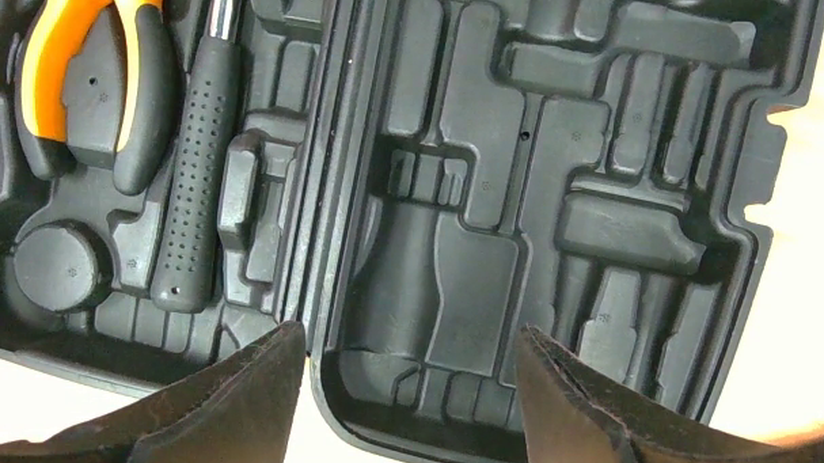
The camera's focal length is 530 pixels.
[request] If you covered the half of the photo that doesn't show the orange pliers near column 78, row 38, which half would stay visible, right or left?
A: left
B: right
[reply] A: left
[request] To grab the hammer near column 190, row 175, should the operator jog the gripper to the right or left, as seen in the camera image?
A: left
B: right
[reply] A: left
